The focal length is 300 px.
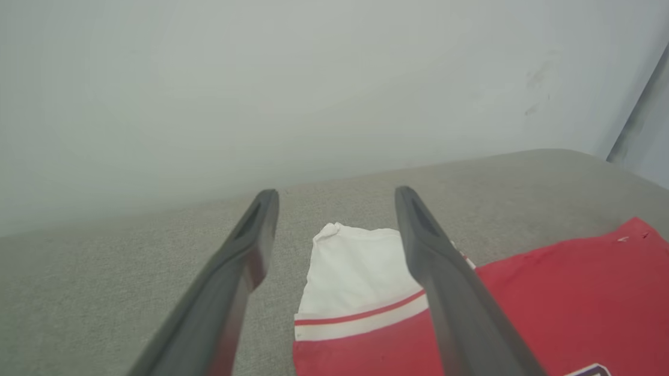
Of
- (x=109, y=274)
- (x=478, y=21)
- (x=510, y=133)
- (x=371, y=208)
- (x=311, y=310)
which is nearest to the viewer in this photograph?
(x=311, y=310)

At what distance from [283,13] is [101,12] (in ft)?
0.79

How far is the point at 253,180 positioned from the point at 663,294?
22.77 inches

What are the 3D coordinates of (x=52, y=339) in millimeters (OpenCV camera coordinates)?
(-211, 114, 223)

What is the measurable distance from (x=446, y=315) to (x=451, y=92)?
25.16 inches

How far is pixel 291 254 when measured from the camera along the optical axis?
300mm

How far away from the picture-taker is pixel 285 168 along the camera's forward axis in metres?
0.58

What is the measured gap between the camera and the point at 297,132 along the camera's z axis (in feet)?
1.81

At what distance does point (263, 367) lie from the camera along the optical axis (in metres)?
0.21

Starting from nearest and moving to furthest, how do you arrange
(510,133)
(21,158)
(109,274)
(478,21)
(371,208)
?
(109,274) → (371,208) → (21,158) → (478,21) → (510,133)

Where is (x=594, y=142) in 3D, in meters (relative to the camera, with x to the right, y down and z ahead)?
(0.848, -0.149, 0.887)

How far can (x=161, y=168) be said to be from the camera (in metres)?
0.51

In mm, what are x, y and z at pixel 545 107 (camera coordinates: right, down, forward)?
(558, -214, 731)

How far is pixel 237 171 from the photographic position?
0.55 metres

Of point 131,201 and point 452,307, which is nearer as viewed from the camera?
point 452,307

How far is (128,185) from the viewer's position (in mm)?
507

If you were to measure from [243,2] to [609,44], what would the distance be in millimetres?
903

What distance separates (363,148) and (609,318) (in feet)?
1.51

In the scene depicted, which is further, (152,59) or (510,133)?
(510,133)

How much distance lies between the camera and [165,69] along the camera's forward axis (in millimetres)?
434

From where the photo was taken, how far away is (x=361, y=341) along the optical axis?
222mm

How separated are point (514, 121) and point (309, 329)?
745 mm

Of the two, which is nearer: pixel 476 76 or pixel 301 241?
pixel 301 241
